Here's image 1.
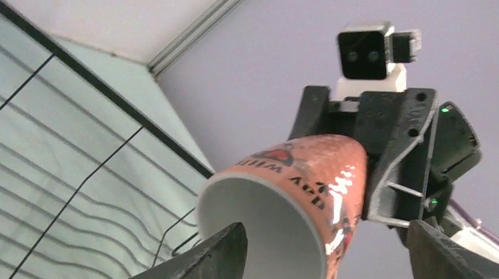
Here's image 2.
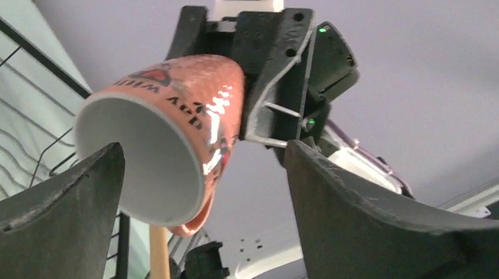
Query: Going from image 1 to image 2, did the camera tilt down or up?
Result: down
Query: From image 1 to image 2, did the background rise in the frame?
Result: yes
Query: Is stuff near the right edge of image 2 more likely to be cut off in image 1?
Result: yes
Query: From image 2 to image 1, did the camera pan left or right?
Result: left
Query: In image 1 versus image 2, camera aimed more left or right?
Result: left
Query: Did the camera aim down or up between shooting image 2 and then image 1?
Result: up
